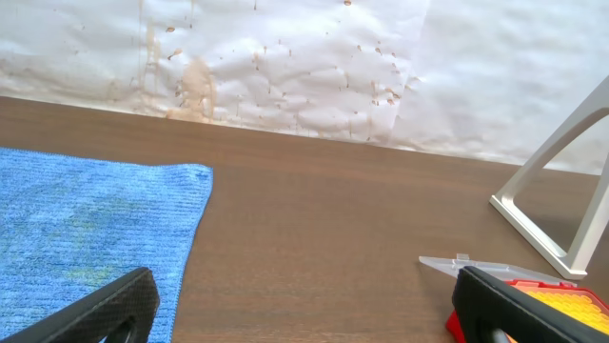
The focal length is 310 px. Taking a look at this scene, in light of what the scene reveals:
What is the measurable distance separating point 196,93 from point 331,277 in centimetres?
42.6

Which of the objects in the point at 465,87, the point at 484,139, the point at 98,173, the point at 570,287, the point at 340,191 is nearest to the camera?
the point at 570,287

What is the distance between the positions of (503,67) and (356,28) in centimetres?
30.8

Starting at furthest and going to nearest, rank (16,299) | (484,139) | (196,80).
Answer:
(484,139) → (196,80) → (16,299)

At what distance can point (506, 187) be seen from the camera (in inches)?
19.79

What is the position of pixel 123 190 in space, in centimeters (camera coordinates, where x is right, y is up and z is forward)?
(-21.7, -2.2, 38.1)

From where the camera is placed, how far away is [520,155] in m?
0.697

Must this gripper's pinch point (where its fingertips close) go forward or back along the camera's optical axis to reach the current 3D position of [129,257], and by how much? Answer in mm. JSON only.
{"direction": "forward", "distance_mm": 199}

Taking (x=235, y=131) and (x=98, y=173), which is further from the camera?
(x=235, y=131)

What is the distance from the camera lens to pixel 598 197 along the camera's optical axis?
36.9 cm

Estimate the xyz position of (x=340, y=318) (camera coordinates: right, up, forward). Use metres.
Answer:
(0.039, -0.134, 0.282)

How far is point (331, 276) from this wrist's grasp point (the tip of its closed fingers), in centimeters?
24.1

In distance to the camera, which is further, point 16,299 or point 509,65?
point 509,65

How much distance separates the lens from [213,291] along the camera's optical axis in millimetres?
284

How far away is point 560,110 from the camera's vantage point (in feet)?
2.142

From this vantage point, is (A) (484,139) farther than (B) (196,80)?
Yes

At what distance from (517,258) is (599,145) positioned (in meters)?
0.529

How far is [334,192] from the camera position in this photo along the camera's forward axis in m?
0.465

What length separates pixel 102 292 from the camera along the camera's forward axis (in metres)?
0.080

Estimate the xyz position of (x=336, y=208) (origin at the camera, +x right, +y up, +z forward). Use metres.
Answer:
(0.054, -0.050, 0.433)

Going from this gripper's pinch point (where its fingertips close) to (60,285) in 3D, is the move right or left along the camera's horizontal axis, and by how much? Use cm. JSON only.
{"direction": "left", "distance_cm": 20.2}

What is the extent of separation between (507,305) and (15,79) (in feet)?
2.443

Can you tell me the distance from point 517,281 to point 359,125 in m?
0.408

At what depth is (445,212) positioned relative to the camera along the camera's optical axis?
1.544 feet

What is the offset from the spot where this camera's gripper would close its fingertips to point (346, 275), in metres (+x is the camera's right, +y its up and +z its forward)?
(0.052, -0.074, 0.232)

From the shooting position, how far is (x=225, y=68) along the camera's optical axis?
0.560 metres

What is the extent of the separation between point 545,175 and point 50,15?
1001 millimetres
